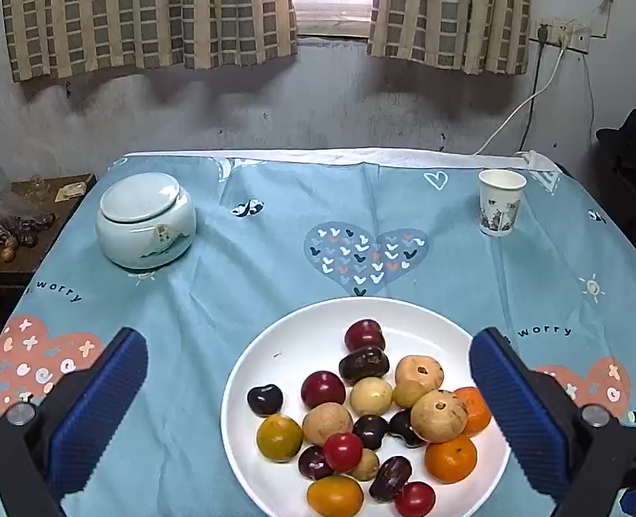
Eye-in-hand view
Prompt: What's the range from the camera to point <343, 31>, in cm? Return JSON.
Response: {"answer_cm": 97.0}

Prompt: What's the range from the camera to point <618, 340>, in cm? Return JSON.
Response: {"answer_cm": 39.1}

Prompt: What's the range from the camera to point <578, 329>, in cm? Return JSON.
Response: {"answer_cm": 41.3}

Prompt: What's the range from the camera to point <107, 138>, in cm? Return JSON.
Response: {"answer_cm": 111.5}

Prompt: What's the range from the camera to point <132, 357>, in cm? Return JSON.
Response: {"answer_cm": 10.1}

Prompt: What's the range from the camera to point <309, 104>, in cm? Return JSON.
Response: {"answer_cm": 110.6}

